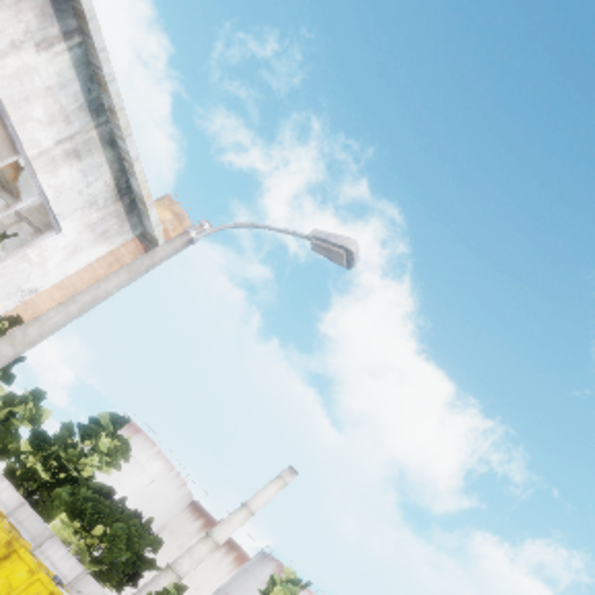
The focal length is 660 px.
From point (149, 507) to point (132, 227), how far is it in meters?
61.5

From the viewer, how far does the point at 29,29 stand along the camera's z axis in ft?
43.8

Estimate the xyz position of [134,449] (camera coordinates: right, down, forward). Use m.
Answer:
(-17.76, 17.33, 72.58)

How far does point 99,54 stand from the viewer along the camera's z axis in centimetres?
1395

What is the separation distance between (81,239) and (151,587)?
176 ft

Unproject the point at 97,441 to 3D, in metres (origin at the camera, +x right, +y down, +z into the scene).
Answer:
(-12.08, 9.13, 40.52)

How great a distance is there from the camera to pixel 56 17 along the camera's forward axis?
13.6 m

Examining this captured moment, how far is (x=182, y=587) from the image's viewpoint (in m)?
42.3

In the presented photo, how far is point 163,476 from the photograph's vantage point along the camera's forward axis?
72384 mm

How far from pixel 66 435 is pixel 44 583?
54.4ft

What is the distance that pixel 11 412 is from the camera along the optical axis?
44919 millimetres

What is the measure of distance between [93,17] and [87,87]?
141cm

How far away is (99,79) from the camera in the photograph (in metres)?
14.5

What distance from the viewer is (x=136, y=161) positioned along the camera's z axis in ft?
51.0

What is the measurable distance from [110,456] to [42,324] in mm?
31912

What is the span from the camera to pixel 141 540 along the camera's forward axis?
37.8 m

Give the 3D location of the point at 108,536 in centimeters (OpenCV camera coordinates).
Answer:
(-1030, 1320, 3507)
